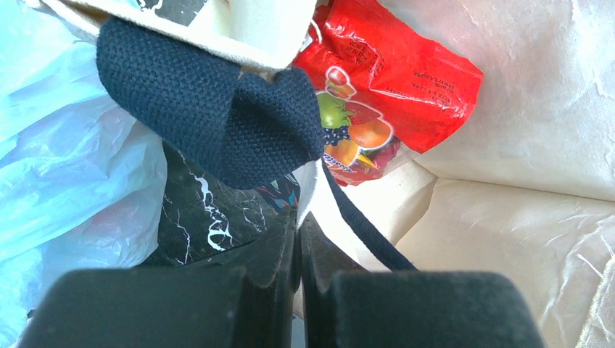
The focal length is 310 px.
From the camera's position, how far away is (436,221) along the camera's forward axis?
371 millimetres

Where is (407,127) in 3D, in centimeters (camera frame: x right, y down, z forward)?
(8.3, -3.8, 24.5)

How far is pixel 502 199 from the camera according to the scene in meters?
0.318

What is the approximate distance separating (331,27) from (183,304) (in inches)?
8.32

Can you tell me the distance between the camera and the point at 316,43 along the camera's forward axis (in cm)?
21.9

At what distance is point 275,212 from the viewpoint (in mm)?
361

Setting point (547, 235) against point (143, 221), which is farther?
point (547, 235)

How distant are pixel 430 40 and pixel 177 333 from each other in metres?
0.270

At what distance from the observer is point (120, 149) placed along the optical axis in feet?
0.688

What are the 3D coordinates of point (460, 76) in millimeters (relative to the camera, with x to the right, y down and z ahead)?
(119, -76, 234)

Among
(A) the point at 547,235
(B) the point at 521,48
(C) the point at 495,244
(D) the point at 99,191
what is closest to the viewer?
(D) the point at 99,191

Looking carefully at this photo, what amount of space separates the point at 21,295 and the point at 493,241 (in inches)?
13.71

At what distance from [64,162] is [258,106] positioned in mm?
119

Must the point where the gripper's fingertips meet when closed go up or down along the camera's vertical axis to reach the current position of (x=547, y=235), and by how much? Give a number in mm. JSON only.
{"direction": "down", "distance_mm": 34}

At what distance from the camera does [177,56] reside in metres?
0.080

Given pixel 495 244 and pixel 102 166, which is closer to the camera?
pixel 102 166

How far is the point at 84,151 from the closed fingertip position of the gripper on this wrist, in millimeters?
118

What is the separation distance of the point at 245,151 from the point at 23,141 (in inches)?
4.59

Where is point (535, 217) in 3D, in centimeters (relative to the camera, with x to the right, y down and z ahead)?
(21.6, 3.8, 28.6)

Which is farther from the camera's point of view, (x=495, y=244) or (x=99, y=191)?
(x=495, y=244)

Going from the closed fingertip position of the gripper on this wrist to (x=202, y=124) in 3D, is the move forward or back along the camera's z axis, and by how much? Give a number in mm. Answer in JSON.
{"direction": "back", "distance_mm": 65}

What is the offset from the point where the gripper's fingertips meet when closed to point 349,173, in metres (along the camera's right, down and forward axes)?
(0.048, -0.021, 0.146)

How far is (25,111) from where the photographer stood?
0.143 meters

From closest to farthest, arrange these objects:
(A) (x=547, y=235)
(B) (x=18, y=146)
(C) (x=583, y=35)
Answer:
(B) (x=18, y=146) < (C) (x=583, y=35) < (A) (x=547, y=235)

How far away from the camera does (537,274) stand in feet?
0.884

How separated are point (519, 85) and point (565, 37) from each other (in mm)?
40

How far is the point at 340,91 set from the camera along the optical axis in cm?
23.2
